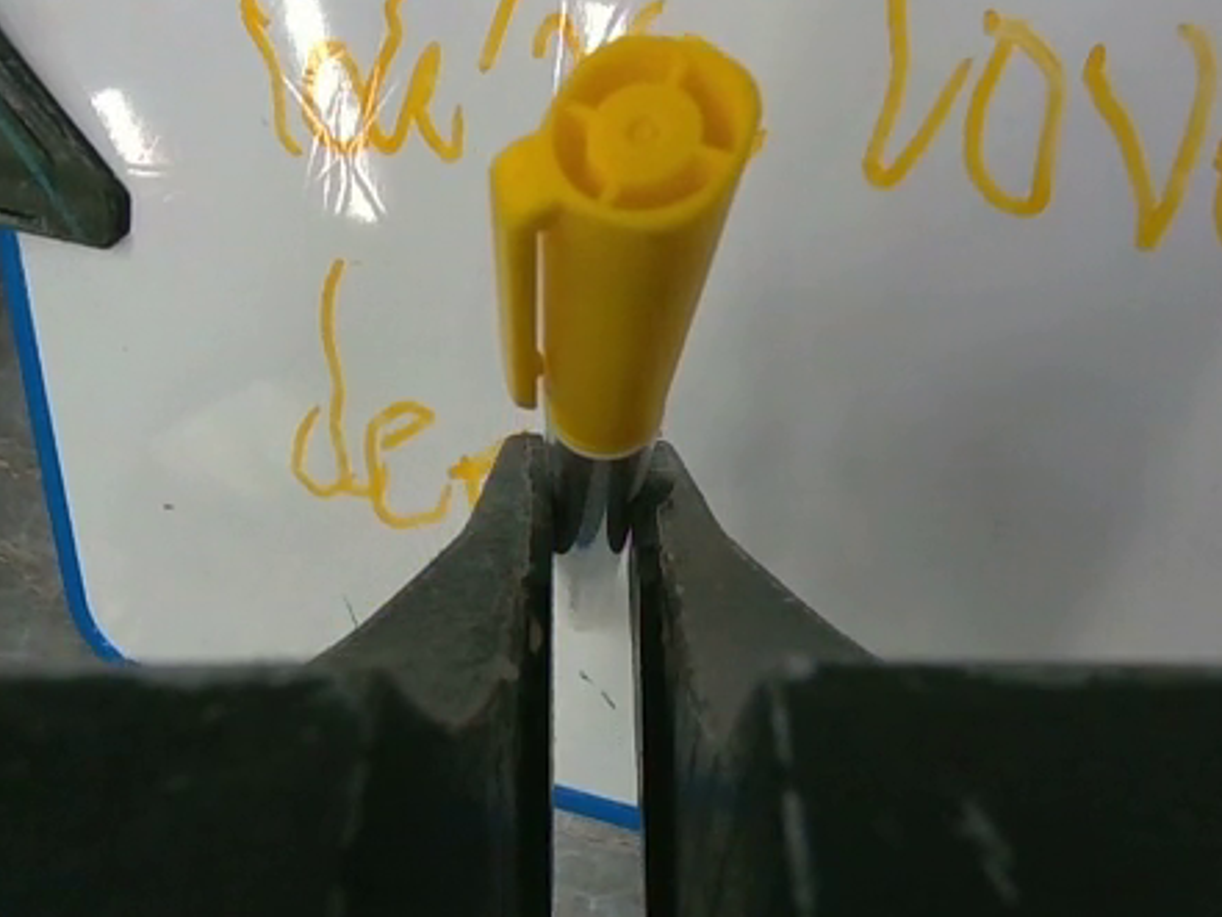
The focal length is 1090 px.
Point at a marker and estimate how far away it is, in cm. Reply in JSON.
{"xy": [613, 195], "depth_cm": 6.6}
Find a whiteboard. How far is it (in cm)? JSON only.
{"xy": [1095, 350], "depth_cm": 16.1}
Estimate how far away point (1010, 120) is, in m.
0.156
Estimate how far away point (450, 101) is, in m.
0.189
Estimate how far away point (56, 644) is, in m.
0.309
